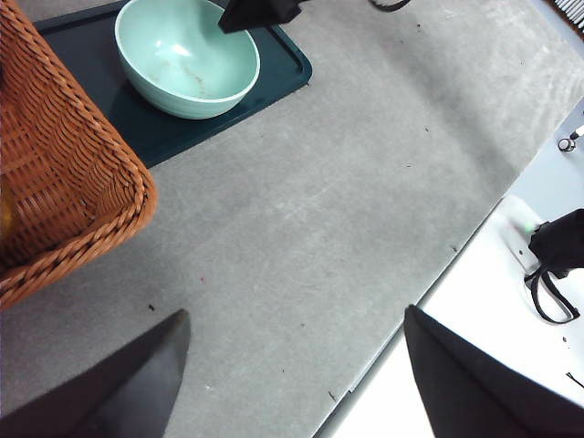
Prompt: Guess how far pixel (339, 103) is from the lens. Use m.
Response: 0.484

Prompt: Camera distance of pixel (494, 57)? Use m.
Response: 0.672

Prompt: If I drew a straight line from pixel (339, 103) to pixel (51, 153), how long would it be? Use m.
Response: 0.302

